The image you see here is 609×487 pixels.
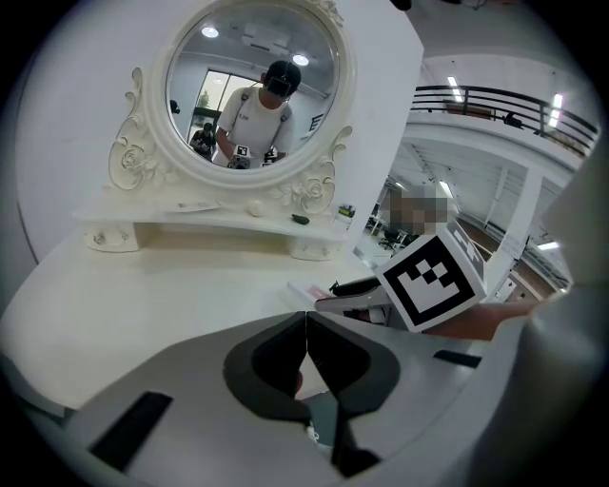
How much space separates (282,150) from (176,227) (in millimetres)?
359

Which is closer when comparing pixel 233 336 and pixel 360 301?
pixel 233 336

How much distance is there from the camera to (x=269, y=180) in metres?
0.358

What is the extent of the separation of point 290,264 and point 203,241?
240mm

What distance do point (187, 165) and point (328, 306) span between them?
16.04 inches

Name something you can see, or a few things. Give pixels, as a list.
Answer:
- ornate oval mirror [253,86]

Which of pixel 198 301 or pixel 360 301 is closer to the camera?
pixel 360 301

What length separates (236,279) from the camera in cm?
26.7

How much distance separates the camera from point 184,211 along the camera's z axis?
238 mm

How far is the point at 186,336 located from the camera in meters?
0.140

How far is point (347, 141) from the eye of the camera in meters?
0.412

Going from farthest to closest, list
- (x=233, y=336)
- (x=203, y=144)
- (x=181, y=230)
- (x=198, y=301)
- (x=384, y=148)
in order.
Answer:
(x=384, y=148)
(x=181, y=230)
(x=203, y=144)
(x=198, y=301)
(x=233, y=336)

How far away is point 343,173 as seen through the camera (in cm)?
46.9

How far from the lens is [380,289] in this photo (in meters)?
0.141

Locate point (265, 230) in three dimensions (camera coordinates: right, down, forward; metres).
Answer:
(-0.089, -0.026, 0.317)

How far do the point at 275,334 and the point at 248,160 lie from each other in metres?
0.400

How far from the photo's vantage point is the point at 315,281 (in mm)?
344

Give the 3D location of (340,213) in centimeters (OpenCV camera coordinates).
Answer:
(13.3, -10.7, 52.0)
